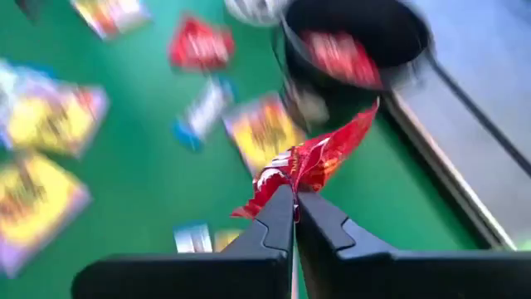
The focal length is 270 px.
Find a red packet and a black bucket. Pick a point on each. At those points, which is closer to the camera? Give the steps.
Red packet: at (202, 50), depth ~ 35.4 cm
Black bucket: at (380, 22), depth ~ 30.1 cm
Depths: 30.1 < 35.4
Closer to the camera: black bucket
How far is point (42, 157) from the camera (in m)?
0.275
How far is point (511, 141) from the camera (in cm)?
148.3
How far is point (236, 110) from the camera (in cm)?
33.1
